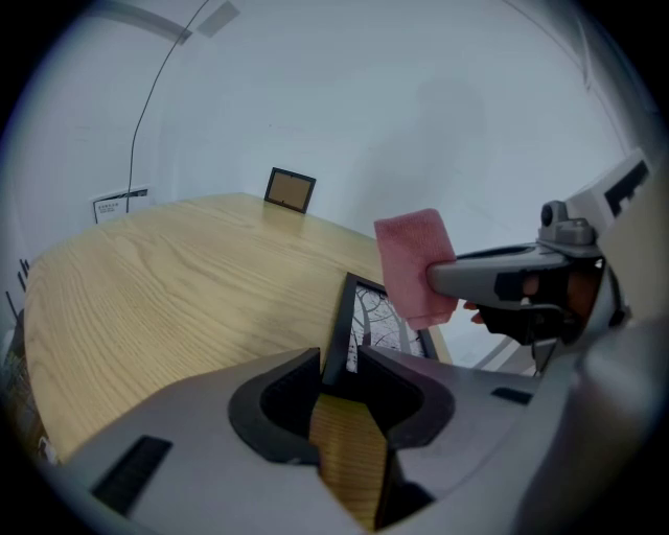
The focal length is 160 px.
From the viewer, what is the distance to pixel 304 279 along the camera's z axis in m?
0.194

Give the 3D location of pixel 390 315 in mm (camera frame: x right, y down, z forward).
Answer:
(65, 57, 177)

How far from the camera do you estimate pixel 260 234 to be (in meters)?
0.259

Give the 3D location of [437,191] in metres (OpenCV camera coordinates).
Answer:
(0.298, -0.221, 0.390)

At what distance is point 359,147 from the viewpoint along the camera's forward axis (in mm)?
381

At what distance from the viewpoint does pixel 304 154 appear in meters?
0.410

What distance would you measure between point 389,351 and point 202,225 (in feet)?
1.060

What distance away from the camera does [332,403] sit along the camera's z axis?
0.086 metres

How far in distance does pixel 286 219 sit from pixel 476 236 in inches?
23.03

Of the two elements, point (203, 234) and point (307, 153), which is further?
point (307, 153)

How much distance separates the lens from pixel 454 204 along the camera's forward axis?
393 mm

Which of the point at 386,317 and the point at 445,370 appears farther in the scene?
the point at 386,317

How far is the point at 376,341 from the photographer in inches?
5.41

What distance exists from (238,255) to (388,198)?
1.365ft

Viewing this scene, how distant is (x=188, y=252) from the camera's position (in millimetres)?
157

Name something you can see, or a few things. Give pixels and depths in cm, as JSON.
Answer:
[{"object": "pink cloth", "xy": [414, 264], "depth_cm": 13.8}]

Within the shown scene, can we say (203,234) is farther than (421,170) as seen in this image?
No

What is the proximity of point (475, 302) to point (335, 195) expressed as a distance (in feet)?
1.478
